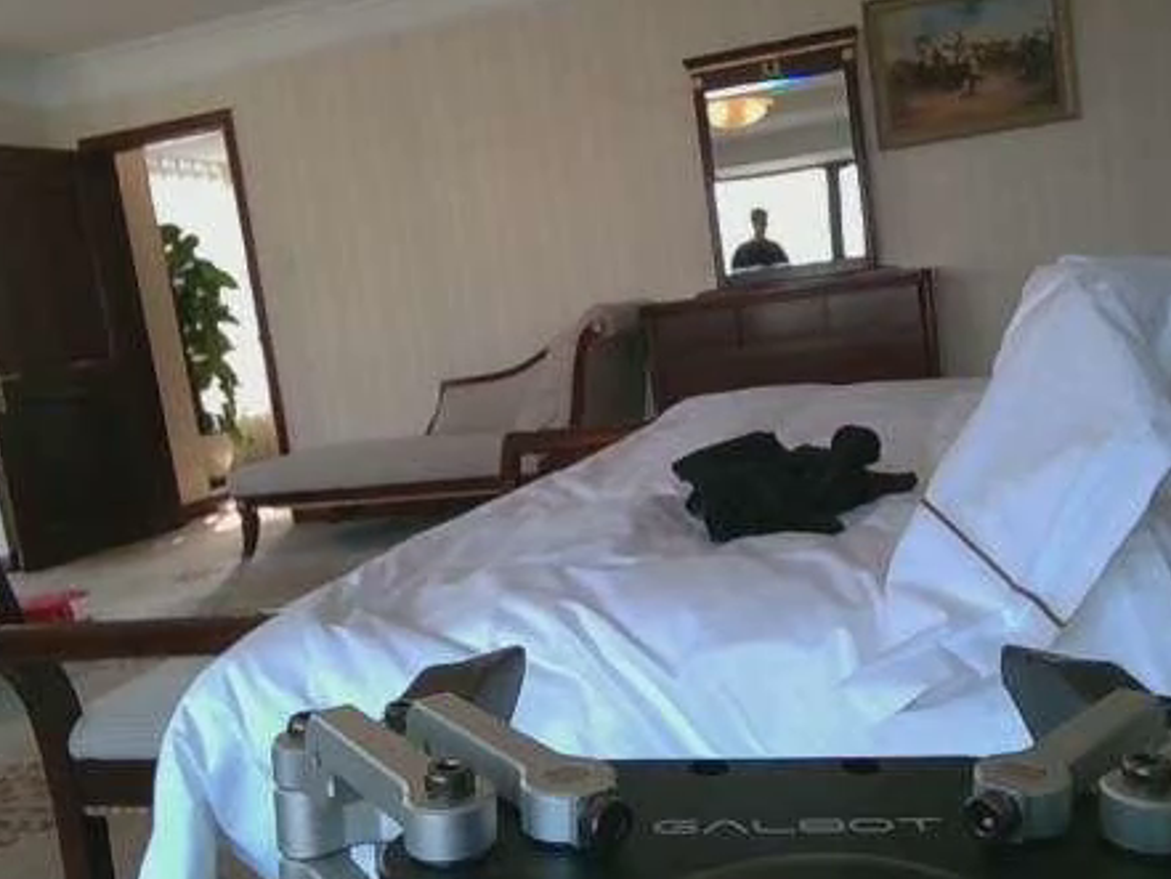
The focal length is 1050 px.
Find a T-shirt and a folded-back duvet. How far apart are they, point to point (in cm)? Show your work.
T-shirt: at (774, 487), depth ≈ 124.6 cm
Folded-back duvet: at (1052, 471), depth ≈ 80.6 cm
Gap in the image plane ≈ 19.1 cm
Depth gap = 124.6 − 80.6 = 44.0 cm
Distance = √(gap in the image plane² + depth gap²) = √(19.1² + 44.0²) = 48.0 cm
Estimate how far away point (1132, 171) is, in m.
4.087
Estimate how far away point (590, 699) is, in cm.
95.4
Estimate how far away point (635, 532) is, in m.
1.221
